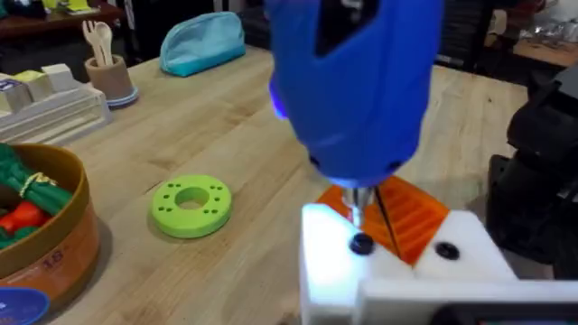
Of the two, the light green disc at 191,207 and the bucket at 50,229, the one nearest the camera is the bucket.
